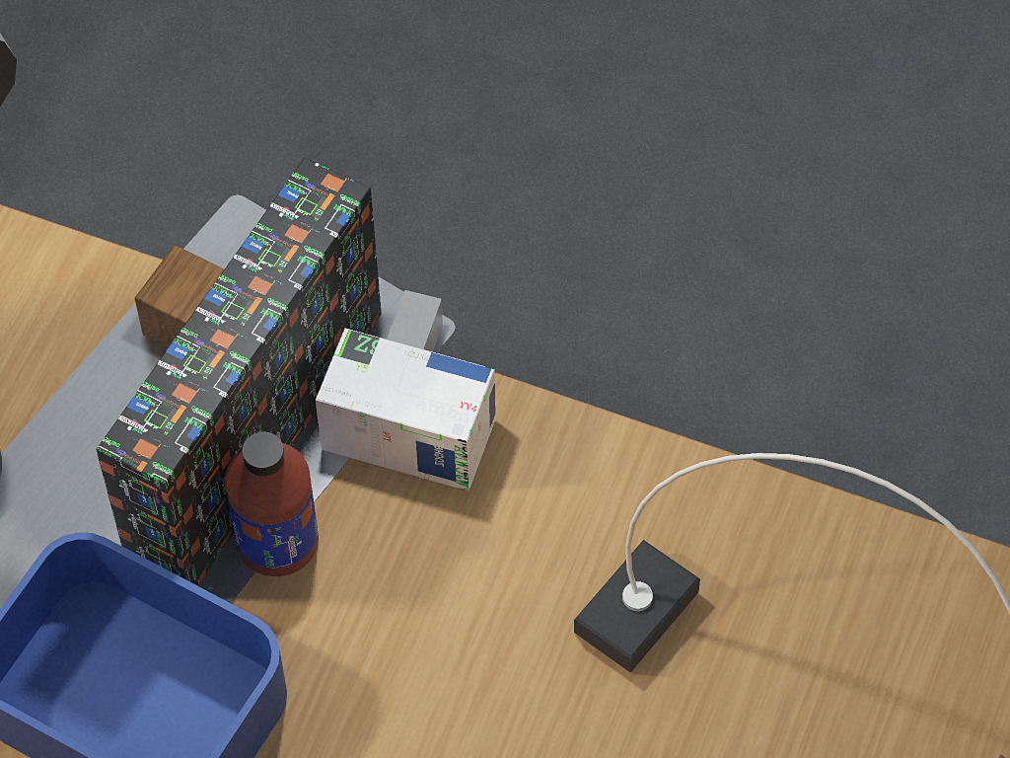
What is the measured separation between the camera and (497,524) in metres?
2.25

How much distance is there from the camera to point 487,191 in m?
3.42

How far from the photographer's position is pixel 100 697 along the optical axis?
85.78 inches

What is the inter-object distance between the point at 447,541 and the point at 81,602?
0.932 ft

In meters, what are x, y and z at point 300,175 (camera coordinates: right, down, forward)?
(-0.155, -0.154, 2.200)

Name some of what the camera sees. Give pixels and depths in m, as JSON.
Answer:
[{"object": "bottle", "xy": [271, 506], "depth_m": 2.143}]

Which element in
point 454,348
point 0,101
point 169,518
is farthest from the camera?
point 454,348

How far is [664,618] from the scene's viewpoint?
2184mm

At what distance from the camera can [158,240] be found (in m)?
3.39

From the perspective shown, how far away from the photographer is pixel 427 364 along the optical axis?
2235mm

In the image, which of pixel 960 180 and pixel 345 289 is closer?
pixel 345 289

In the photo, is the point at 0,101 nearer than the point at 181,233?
Yes

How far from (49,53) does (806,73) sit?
917 mm

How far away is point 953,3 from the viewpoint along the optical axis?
3557 millimetres

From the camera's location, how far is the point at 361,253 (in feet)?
7.35

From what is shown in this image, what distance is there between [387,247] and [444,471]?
1.16 metres

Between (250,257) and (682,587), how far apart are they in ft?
1.34

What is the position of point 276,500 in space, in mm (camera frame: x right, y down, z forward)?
(-168, 90, 2142)
